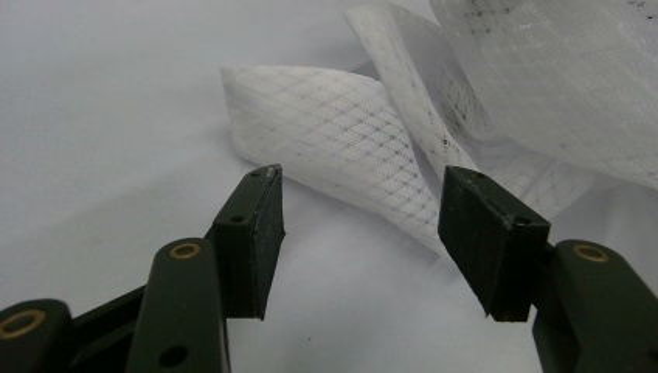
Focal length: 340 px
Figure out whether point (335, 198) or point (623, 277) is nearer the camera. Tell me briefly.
Should be point (623, 277).
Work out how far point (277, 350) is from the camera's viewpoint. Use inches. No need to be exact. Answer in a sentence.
Its depth is about 5 in.
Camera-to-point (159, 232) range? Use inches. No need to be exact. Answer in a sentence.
The depth is 5 in.
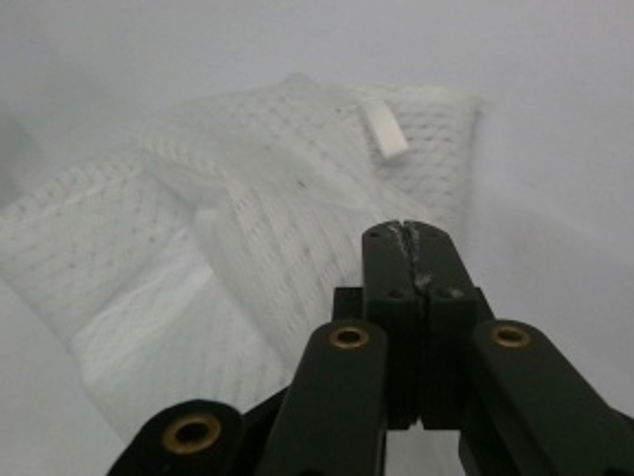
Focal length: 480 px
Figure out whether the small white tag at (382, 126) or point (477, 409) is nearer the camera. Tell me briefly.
Should be point (477, 409).
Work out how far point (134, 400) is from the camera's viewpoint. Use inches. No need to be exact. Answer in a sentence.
Its depth is about 7 in.
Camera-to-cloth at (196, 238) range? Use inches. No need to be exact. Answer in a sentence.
The depth is 8 in.
